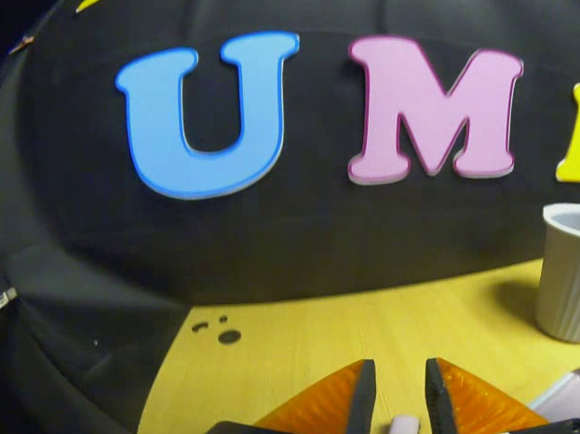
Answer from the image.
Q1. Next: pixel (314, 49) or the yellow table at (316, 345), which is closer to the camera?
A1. Pixel (314, 49)

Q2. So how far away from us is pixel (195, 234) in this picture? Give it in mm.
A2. Approx. 580 mm

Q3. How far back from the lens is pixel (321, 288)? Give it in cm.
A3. Approx. 63.5 cm

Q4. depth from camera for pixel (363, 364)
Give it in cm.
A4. Approx. 12.7 cm

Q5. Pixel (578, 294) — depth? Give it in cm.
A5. Approx. 28.2 cm

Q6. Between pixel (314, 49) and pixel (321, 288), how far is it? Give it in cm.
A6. Approx. 53.8 cm

